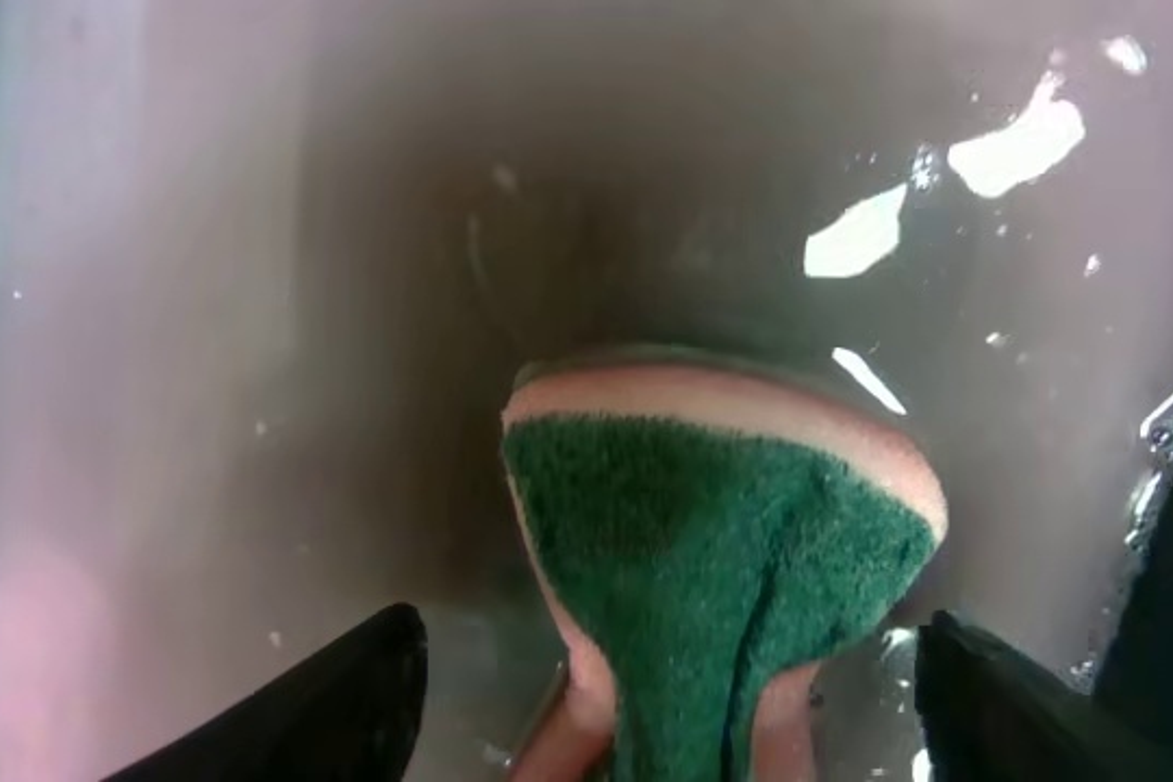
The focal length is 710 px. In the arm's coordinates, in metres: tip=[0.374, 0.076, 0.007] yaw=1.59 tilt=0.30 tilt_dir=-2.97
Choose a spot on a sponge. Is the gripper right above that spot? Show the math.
Sponge: pixel (730, 550)
Where the gripper would land: (666, 643)
Gap right in the picture: about 0.007 m
Gap up in the picture: about 0.020 m
Picture right, in the arm's axes = (cos(yaw), sin(yaw)) = (cos(1.59), sin(1.59)) = (-0.019, 1.000)
Picture up, in the arm's axes = (-sin(yaw), cos(yaw)) = (-1.000, -0.019)
Move = gap right * picture right + gap up * picture up = 0.007 * (-0.019, 1.000) + 0.020 * (-1.000, -0.019) = (-0.020, 0.007) m
Target = tip + move = (0.374, 0.076) + (-0.020, 0.007) = (0.354, 0.083) m
Distance to move = sqrt((-0.020)^2 + 0.007^2) = 0.021 m
Lined up (within 0.02 m)? 0.021 >= 0.02, so no
